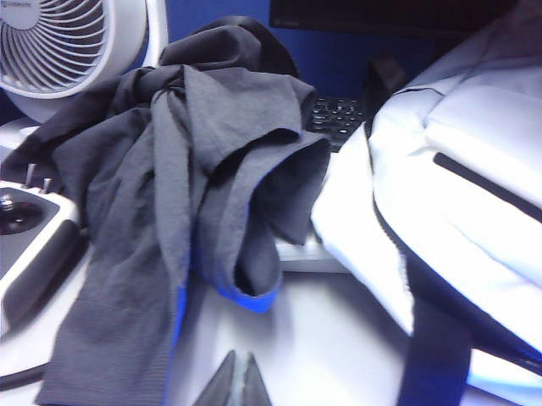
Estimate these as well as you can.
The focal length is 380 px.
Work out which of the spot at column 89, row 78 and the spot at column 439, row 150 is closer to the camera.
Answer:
The spot at column 439, row 150.
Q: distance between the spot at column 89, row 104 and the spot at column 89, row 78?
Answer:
6cm.
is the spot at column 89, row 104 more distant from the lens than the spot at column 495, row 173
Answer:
Yes.
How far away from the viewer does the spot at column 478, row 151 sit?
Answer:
26cm.
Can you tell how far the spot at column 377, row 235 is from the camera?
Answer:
29cm.
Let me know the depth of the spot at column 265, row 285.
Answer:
27cm.
